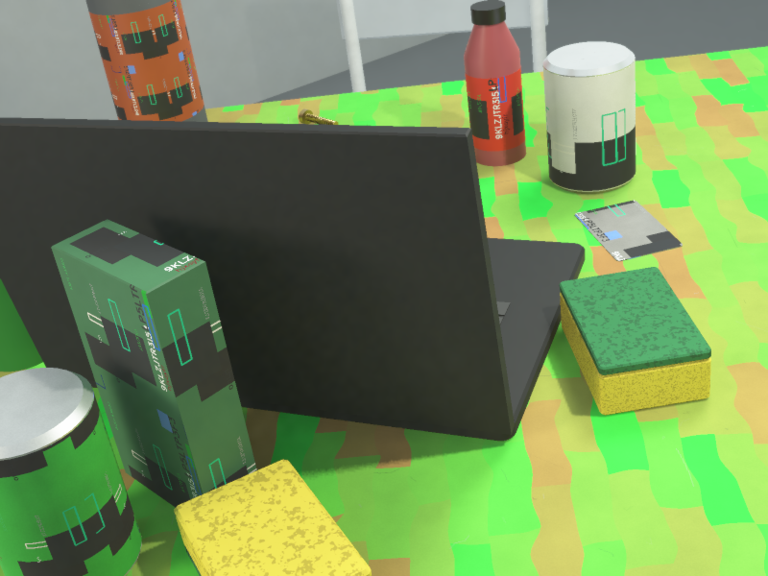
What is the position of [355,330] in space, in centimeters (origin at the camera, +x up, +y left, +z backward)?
(-2.5, 1.6, -61.3)

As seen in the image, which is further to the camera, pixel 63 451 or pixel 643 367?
pixel 643 367

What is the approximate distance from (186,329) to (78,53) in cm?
302.7

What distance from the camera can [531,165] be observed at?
3.148ft

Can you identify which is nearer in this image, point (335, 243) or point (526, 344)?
point (335, 243)

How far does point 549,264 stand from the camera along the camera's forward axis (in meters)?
0.782

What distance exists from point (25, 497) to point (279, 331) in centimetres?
17.9

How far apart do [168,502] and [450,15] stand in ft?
5.451

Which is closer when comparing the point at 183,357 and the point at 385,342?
the point at 183,357

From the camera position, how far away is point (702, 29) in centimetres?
382.7

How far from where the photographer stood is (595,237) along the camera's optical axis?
83.0cm

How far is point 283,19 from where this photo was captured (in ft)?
12.199

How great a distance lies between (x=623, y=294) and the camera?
0.690 metres

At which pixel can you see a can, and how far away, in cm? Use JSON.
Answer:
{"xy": [590, 116], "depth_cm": 85.6}

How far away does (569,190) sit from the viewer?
901 mm

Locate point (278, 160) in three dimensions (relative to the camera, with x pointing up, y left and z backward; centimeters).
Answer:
(6.6, 5.4, -54.9)

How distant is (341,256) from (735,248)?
35.6 cm

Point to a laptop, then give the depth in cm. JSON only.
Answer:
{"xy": [302, 260], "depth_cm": 59.1}

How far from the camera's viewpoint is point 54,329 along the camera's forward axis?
0.711m
